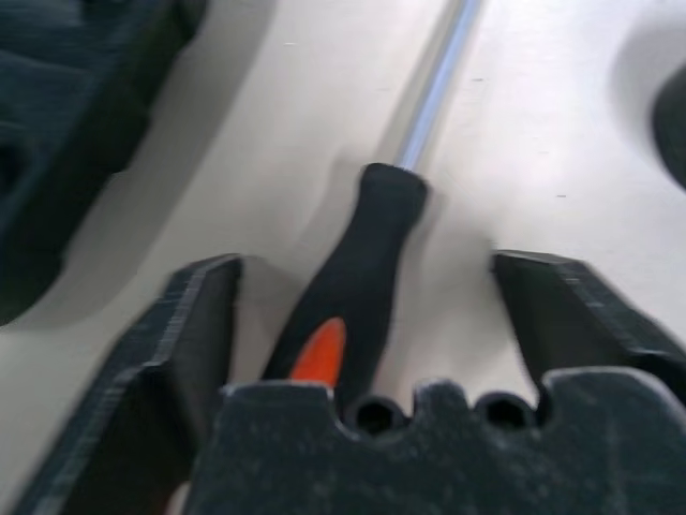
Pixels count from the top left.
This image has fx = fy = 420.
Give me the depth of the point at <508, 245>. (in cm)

Around 10.6cm.

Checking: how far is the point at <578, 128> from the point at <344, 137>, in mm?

Around 64mm.

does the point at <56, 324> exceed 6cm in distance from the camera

Yes.

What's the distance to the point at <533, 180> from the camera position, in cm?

Around 11.1cm.

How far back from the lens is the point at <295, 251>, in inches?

Around 4.2in.

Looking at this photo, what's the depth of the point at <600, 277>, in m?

Around 0.073m.

